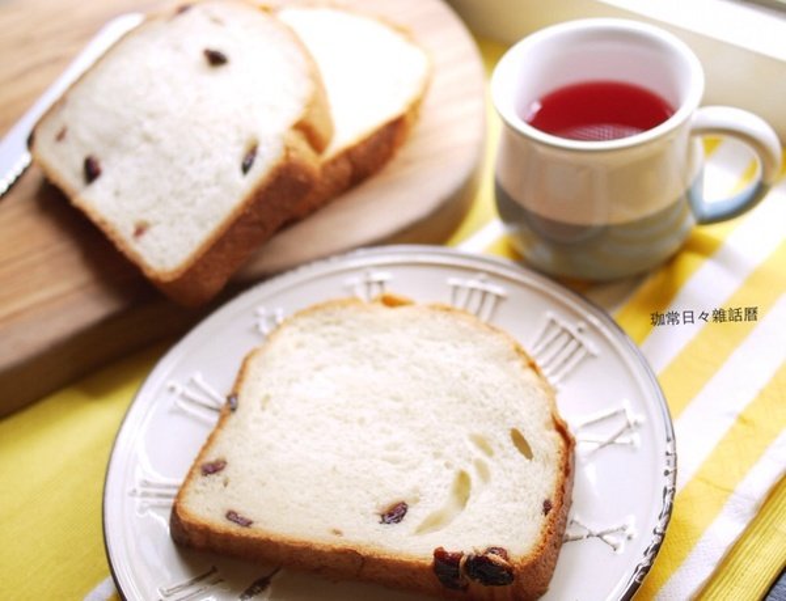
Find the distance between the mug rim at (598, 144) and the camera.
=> I'd estimate 57.5 centimeters.
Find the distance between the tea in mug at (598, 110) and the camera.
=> I'd estimate 61.9 centimeters.
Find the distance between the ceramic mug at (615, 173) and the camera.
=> I'd estimate 58.3 centimeters.
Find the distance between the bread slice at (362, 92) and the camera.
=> I'd estimate 70.5 centimeters.
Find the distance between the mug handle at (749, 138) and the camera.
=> I'd estimate 59.2 centimeters.
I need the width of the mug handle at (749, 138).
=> It's about 3.8 centimeters across.
